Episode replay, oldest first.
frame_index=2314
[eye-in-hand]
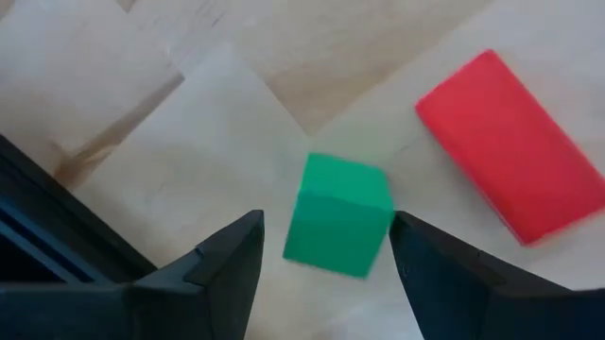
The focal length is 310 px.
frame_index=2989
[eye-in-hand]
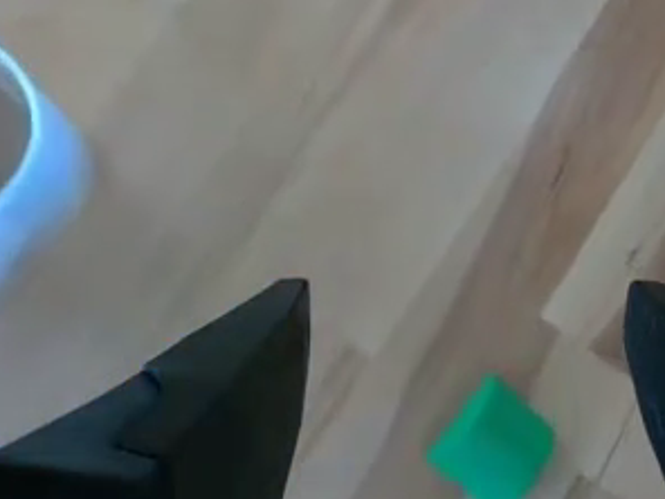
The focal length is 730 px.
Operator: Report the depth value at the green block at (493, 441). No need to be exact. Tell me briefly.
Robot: The estimated depth of the green block at (493, 441) from the camera is 26 cm.
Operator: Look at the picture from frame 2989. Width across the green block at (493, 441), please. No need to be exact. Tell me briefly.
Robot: Width-wise, the green block at (493, 441) comes in at 4 cm.
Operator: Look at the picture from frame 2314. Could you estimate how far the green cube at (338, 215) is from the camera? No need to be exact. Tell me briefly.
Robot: The green cube at (338, 215) is at a depth of 10 cm.
